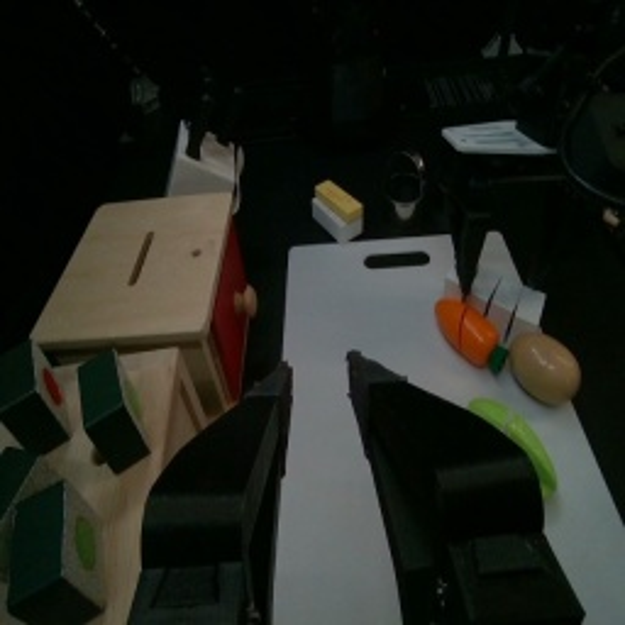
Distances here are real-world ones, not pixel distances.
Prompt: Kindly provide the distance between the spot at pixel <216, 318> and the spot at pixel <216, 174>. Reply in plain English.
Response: Straight-line distance, the spot at pixel <216, 318> to the spot at pixel <216, 174>: 0.148 m.

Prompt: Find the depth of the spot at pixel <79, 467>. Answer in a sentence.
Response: By my estimate, the spot at pixel <79, 467> is 0.219 m from the camera.

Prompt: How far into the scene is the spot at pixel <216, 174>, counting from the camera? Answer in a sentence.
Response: Looking through the camera, the spot at pixel <216, 174> is about 0.412 m away.

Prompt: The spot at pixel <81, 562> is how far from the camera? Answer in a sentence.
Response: The depth of the spot at pixel <81, 562> is 0.164 m.

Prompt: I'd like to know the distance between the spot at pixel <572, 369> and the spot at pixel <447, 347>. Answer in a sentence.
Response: distance from the spot at pixel <572, 369> to the spot at pixel <447, 347> is roughly 0.114 m

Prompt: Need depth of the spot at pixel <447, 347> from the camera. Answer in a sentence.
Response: The distance between the lens and the spot at pixel <447, 347> is 0.412 m.

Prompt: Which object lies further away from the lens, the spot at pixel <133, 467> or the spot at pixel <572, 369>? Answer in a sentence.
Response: Seen from the camera, of the spot at pixel <133, 467> and the spot at pixel <572, 369> the further one is the spot at pixel <572, 369>.

